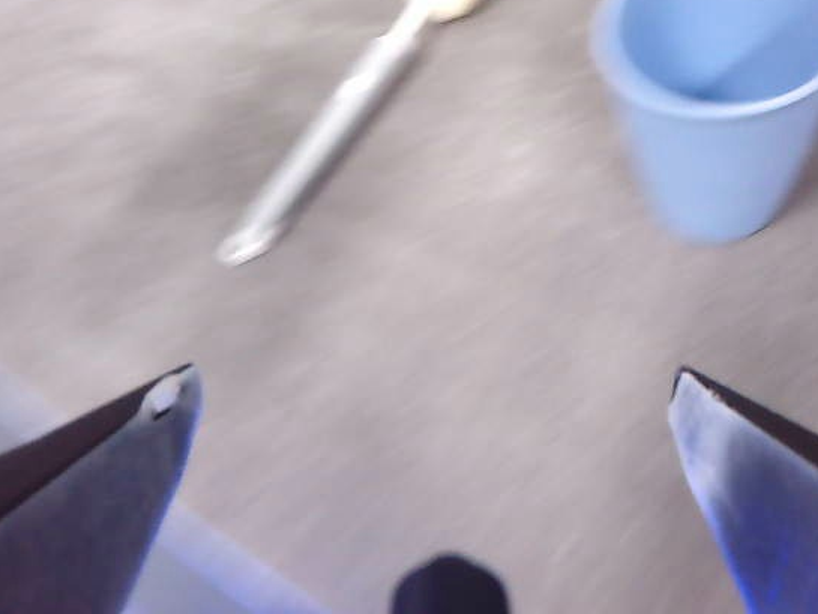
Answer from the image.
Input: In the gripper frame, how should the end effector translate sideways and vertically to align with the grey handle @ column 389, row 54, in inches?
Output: Go 1.2 inches to the left and 1.4 inches up.
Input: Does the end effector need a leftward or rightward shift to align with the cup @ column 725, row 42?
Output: The cup @ column 725, row 42? right.
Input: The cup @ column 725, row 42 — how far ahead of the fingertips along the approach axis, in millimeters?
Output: Around 165 millimeters to go.
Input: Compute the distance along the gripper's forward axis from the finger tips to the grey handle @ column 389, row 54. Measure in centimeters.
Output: 31.1 centimeters more.
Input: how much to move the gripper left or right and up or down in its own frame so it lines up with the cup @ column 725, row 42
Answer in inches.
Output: The alignment correction needed for the cup @ column 725, row 42 in the gripper's own frame is 4.5 inches to the right and 2.1 inches up.
